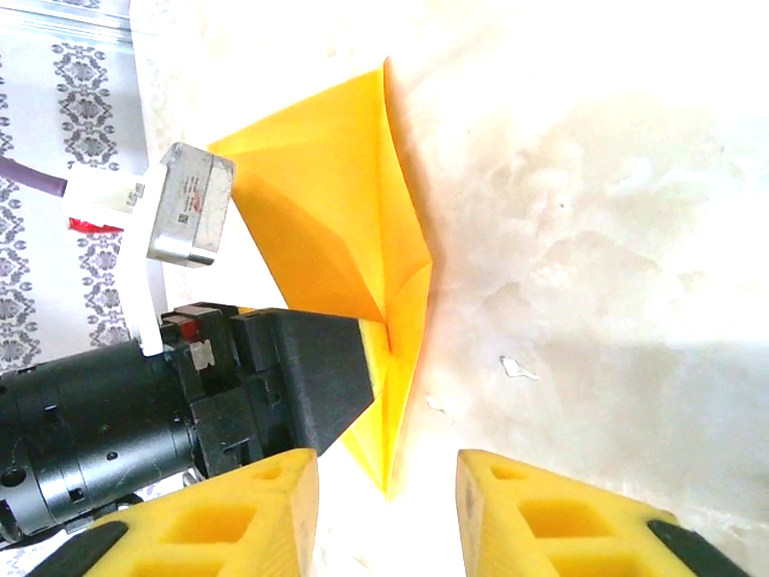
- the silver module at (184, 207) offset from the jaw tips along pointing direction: 0.103m
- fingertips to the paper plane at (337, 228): left 0.022m, up 0.004m, forward 0.141m
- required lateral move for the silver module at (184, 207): left
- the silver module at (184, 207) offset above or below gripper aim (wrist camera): up 0.025m
